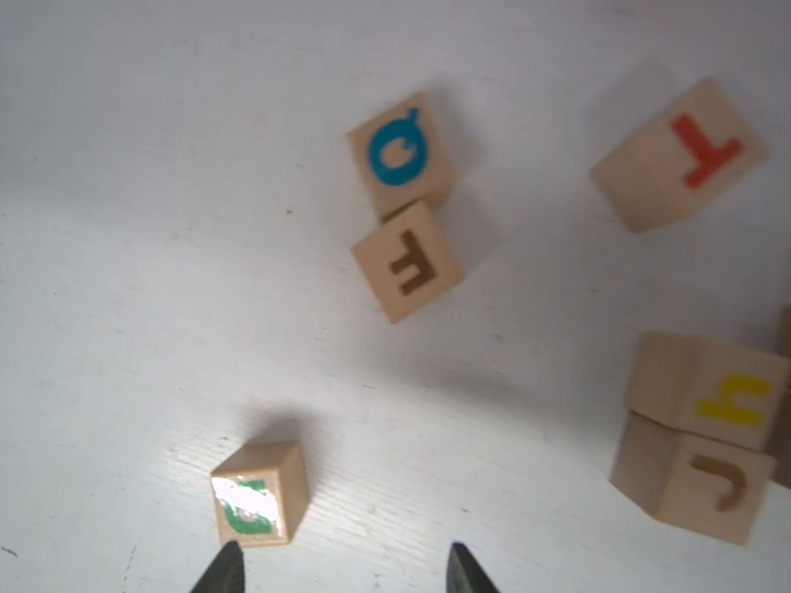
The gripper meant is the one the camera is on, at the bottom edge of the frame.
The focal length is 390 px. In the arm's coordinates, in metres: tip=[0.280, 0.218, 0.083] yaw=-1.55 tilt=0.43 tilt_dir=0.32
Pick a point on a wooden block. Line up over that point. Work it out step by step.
Wooden block: at (698, 148)
Where the gripper would land: (372, 456)
Gap right in the picture: about 0.104 m
Gap up in the picture: about 0.107 m
Picture right, in the arm's axes = (cos(yaw), sin(yaw)) = (cos(-1.55), sin(-1.55)) = (0.021, -1.000)
Picture up, in the arm's axes = (-sin(yaw), cos(yaw)) = (1.000, 0.021)
Move = gap right * picture right + gap up * picture up = 0.104 * (0.021, -1.000) + 0.107 * (1.000, 0.021) = (0.109, -0.102) m
New position = tip + move = (0.280, 0.218) + (0.109, -0.102) = (0.389, 0.116) m
Distance to move = sqrt(0.109^2 + (-0.102)^2) = 0.149 m
Lined up before moving (within 0.02 m)? 0.149 >= 0.02, so no
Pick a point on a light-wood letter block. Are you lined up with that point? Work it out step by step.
Light-wood letter block: at (398, 150)
Where the gripper would land: (372, 456)
Gap right in the picture: about 0.010 m
Gap up in the picture: about 0.111 m
Picture right, in the arm's axes = (cos(yaw), sin(yaw)) = (cos(-1.55), sin(-1.55)) = (0.021, -1.000)
Picture up, in the arm's axes = (-sin(yaw), cos(yaw)) = (1.000, 0.021)
Move = gap right * picture right + gap up * picture up = 0.010 * (0.021, -1.000) + 0.111 * (1.000, 0.021) = (0.111, -0.008) m
New position = tip + move = (0.280, 0.218) + (0.111, -0.008) = (0.391, 0.210) m
Distance to move = sqrt(0.111^2 + (-0.008)^2) = 0.111 m
Lined up (within 0.02 m)? 0.111 >= 0.02, so no
